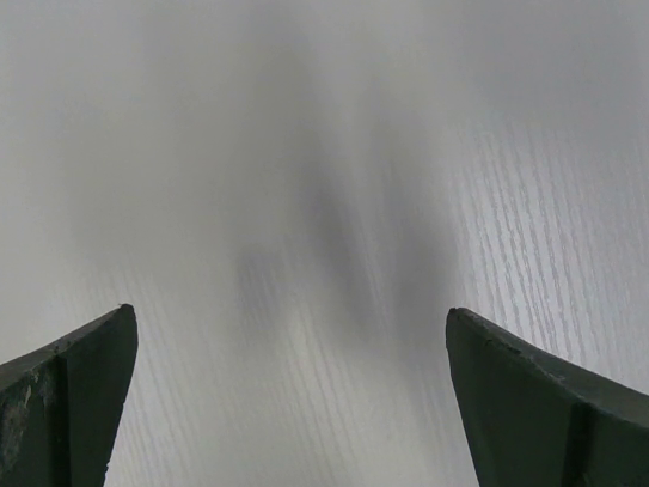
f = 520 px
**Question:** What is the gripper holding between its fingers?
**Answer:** Nothing

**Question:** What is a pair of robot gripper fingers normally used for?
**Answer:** They are used for grasping and holding objects.

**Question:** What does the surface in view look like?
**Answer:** It is a smooth, pale grey or whitish surface with faint streaks and soft shadows.

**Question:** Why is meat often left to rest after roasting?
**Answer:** Resting helps the meat keep more of its juices when it is cut.

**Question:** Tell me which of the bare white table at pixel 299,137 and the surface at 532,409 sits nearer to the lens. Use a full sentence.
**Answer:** Comparing the bare white table at pixel 299,137 with the surface at 532,409, the nearer to the camera is the surface at 532,409.

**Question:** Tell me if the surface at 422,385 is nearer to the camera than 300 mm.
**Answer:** yes

